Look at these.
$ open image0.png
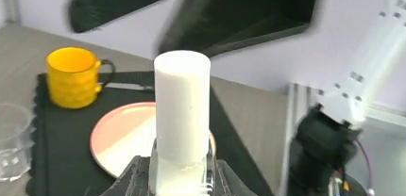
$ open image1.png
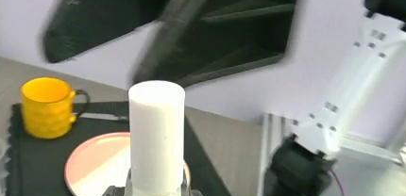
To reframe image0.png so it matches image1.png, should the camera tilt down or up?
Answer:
up
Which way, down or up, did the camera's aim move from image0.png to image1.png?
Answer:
up
